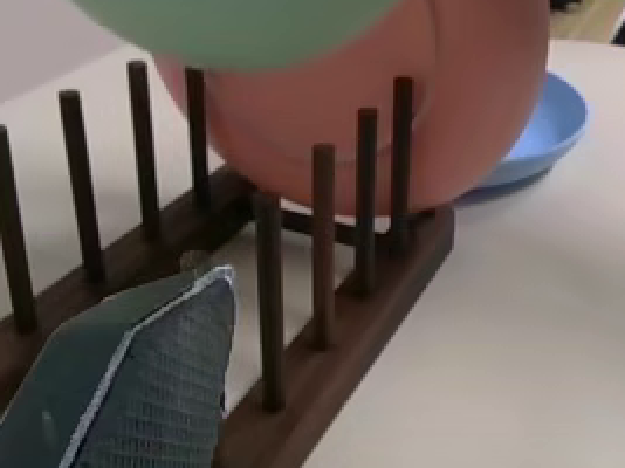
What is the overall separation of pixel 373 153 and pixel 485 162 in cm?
5.9

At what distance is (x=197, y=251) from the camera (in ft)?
1.31

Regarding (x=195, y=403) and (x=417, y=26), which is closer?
(x=195, y=403)

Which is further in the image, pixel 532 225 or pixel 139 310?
pixel 532 225

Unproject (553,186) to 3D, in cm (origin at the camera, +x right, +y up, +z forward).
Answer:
(12.2, 2.4, 45.9)

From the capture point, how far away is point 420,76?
370 mm

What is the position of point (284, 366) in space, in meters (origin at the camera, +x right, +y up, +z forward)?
(-0.008, -0.042, 0.303)

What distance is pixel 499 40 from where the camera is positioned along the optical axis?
0.35m

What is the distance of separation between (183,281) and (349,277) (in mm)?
280

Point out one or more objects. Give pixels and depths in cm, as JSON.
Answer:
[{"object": "pink plate", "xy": [436, 59], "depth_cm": 36.4}]

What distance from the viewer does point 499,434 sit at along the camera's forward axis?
29.5cm

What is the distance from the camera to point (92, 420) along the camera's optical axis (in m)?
0.07

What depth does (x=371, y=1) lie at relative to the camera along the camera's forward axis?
272mm

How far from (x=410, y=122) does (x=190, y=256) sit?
106mm

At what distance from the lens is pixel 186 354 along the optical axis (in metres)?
0.09

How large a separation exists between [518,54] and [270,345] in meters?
0.15

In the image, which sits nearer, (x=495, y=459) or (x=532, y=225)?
(x=495, y=459)

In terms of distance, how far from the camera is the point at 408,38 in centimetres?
36.4
